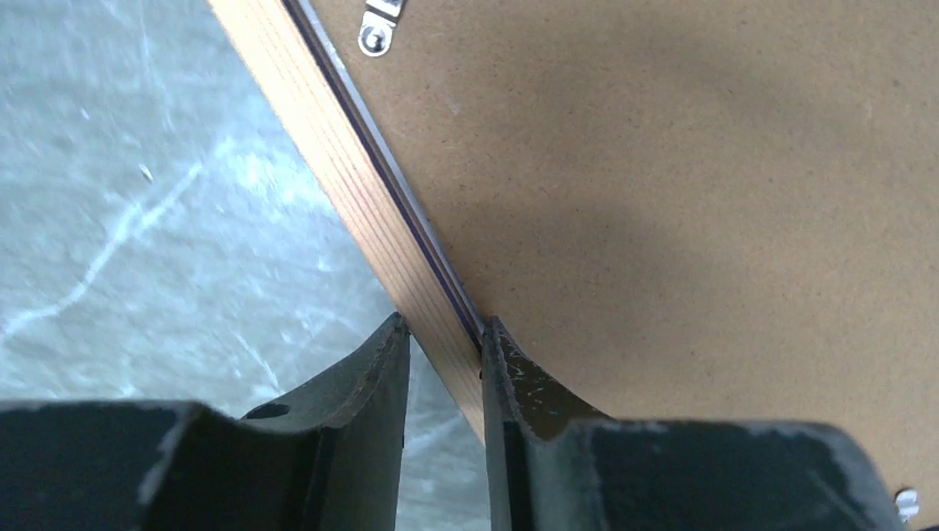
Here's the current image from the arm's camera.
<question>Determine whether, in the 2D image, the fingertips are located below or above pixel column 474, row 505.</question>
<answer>In the 2D image, the fingertips are above pixel column 474, row 505.</answer>
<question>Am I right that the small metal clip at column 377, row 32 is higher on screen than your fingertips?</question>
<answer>Yes.</answer>
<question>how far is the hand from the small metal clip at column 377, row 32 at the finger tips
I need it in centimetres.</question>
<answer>Something like 8.5 centimetres.</answer>
